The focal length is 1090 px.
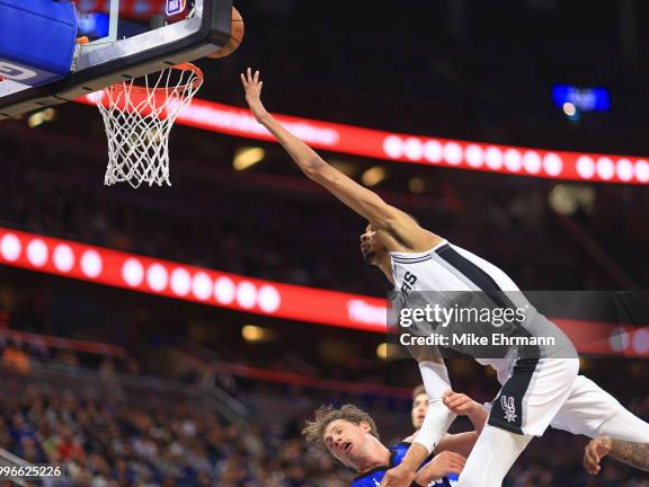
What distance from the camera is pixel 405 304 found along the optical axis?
232 inches

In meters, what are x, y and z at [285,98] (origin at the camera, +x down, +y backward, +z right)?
(-3.63, -27.23, -0.98)

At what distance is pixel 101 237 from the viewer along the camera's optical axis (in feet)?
74.6

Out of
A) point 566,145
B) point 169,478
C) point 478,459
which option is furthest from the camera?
point 566,145

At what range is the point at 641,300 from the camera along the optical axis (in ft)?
21.1

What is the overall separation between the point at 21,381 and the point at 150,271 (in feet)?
16.2

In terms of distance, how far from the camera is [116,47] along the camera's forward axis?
6273 mm

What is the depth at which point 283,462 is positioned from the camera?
17531mm

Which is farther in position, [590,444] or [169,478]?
[169,478]

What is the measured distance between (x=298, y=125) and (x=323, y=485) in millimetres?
11134

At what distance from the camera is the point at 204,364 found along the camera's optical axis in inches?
947

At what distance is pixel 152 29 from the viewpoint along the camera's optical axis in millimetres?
6199

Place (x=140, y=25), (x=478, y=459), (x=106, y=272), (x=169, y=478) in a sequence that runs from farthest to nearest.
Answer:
1. (x=106, y=272)
2. (x=169, y=478)
3. (x=140, y=25)
4. (x=478, y=459)

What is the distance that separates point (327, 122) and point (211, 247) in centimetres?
442

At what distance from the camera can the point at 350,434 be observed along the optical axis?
6367 millimetres

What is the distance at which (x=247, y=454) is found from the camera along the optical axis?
18500 mm

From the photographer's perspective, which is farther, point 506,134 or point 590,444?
point 506,134

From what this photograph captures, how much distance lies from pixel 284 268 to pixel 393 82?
6012 millimetres

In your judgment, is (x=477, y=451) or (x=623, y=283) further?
(x=623, y=283)

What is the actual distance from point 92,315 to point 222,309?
11.9ft

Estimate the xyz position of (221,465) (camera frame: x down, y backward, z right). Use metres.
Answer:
(3.48, -17.05, -1.62)

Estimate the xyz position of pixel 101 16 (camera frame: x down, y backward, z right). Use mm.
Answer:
(-1547, -7398, -1516)

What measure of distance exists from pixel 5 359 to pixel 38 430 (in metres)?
3.76
